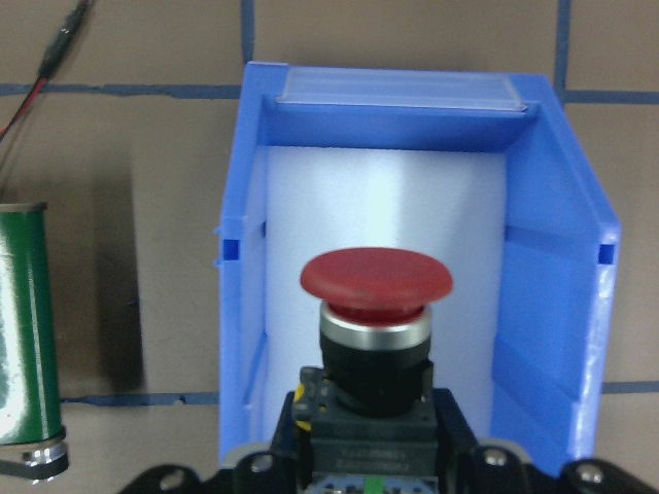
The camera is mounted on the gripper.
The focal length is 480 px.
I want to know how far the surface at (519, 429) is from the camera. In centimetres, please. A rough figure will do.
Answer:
It's roughly 32 centimetres from the lens.
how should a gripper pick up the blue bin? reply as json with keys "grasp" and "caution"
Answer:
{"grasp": "pinch one of the upright side walls", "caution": "keep it level and don't squeeze hard enough to bend the wall"}
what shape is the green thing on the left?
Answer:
a cylinder
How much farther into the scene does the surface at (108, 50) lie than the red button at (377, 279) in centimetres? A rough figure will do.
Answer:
22 centimetres farther.
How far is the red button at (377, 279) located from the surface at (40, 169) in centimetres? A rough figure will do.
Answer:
Estimated: 33 centimetres.
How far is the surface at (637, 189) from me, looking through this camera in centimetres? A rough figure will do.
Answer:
38 centimetres from the camera.
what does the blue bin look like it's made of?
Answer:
plastic
